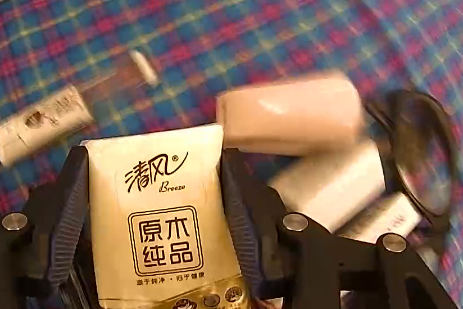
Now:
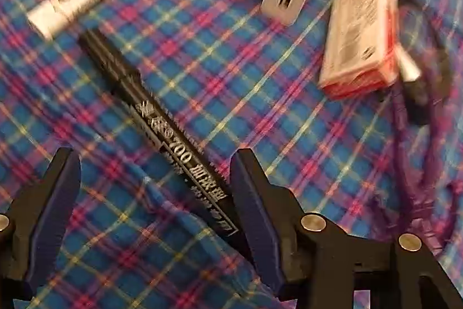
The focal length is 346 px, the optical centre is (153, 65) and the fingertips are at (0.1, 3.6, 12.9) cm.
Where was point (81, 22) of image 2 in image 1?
[50, 154]
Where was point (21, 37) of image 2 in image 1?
out of view
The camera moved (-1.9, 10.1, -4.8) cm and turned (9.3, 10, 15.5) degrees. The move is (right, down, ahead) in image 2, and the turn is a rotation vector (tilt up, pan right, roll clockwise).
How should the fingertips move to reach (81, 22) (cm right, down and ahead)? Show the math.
In image 1: (50, 154)
Lens distortion: small
With the camera's turn undone = (50, 154) rotated by (-9.3, -10, -15.5) degrees = (11, 262)
Parallax in y = 262 − 22 = 240 px
Pixels from centre = 262 − 65 = 197 px
Depth = (focal length × move down − pixels from centre × move ahead) ÷ parallax = (346 × 10.1 − 197 × (-4.8)) ÷ 240 = (3494.6 − (-945.6)) ÷ 240 = 4440.2 ÷ 240 = 18.5 cm
Right of the camera = (x − centre x) × depth ÷ focal length = (81 − 153) × 18.5 ÷ 346 = -3.8 cm
Down from the camera = (y − centre y) × depth ÷ focal length = (22 − 65) × 18.5 ÷ 346 = -2.3 cm
Offset = (right, down, depth) − fingertips = (-3.8, -2.3, 18.5) − (0.1, 3.6, 12.9) = (-3.9, -5.9, 5.6) cm
Between the fingers? no
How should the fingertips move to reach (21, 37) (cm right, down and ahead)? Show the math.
In image 1: out of view, so can't triangulate
Depth by eye ≈ 17.3 cm
Right of the camera ≈ -6.9 cm
Down from the camera ≈ -1.5 cm
Offset = (right, down, depth) − fingertips = (-6.9, -1.5, 17.3) − (0.1, 3.6, 12.9) = (-7.0, -5.1, 4.4) cm
Between the fingers? no
